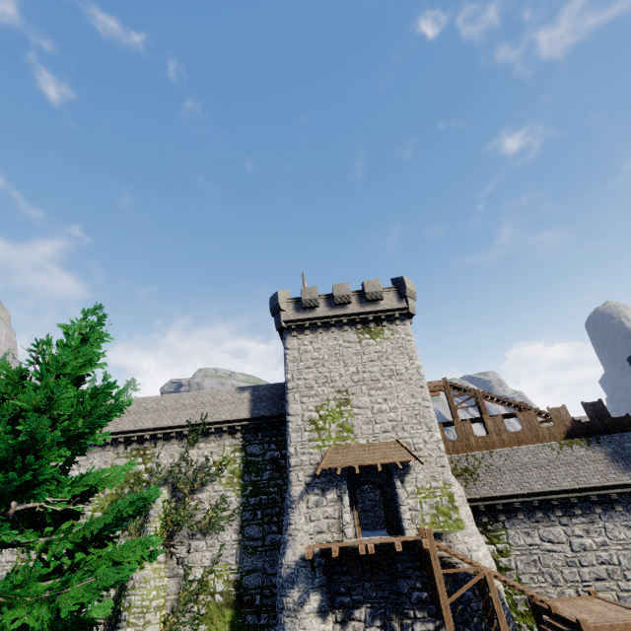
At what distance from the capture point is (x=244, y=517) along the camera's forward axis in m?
21.0

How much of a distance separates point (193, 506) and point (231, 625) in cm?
677

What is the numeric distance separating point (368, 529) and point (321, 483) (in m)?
8.97

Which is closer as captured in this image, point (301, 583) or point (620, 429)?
point (301, 583)

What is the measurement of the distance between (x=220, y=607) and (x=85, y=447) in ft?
63.4

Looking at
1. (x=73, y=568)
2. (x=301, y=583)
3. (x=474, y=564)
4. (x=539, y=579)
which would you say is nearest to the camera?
(x=73, y=568)

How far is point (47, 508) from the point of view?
5273 mm

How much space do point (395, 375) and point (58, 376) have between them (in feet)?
64.6

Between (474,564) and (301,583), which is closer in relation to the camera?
(474,564)

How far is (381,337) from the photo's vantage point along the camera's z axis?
2383cm

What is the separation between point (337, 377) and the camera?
22453 mm

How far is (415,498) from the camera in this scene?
18.2m

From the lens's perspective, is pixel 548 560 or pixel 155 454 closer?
pixel 548 560

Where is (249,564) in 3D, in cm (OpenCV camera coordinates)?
(-408, 1550, 1964)

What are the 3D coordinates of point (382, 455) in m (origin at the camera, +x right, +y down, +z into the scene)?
(4.01, 8.47, 19.03)

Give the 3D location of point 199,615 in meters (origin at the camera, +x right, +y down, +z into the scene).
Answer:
(-6.77, 17.54, 18.44)

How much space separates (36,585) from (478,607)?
63.4 feet

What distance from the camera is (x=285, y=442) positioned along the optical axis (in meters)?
23.3

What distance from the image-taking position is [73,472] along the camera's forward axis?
76.4 ft

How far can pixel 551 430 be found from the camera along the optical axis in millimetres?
20547

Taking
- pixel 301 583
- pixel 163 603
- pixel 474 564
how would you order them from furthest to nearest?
pixel 163 603 > pixel 301 583 > pixel 474 564

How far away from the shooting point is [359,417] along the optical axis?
20.9m

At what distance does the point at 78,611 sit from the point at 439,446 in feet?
63.7
